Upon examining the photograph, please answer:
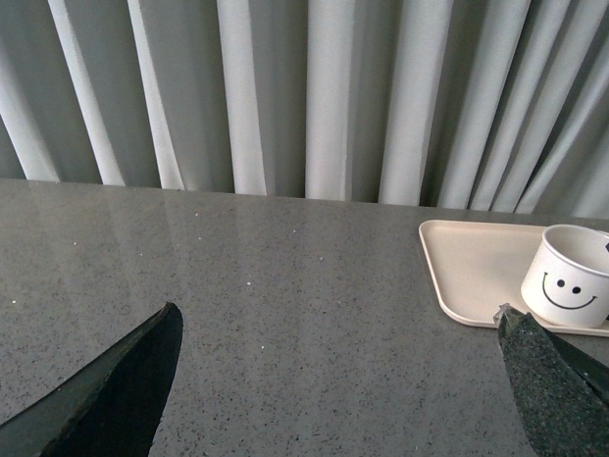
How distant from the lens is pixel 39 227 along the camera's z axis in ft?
1.988

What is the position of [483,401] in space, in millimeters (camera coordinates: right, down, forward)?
(161, 156, 347)

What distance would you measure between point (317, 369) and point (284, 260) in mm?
187

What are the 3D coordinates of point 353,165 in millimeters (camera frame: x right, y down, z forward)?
(84, -108, 675)

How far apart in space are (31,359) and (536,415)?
1.464ft

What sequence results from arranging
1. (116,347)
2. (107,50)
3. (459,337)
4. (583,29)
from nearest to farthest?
1. (116,347)
2. (459,337)
3. (583,29)
4. (107,50)

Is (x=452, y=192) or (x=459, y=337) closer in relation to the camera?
(x=459, y=337)

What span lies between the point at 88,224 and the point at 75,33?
0.280 metres

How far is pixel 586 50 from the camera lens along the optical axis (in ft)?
1.733

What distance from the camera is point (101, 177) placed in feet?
2.482

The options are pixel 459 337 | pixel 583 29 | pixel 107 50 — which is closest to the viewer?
pixel 459 337

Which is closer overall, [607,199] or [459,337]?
[459,337]

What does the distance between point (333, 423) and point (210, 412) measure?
0.350 feet

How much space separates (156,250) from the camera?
551 mm

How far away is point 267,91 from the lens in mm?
606

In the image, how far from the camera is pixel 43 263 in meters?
0.523

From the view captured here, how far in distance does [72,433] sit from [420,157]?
63.9 cm

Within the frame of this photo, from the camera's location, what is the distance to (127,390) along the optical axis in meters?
0.073

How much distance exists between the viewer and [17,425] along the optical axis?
0.060 meters

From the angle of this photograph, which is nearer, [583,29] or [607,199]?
[583,29]

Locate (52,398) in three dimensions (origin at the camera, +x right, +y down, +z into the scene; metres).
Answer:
(-0.043, 0.029, 0.065)

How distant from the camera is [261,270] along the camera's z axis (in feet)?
1.687

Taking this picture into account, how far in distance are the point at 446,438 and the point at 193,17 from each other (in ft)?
2.018
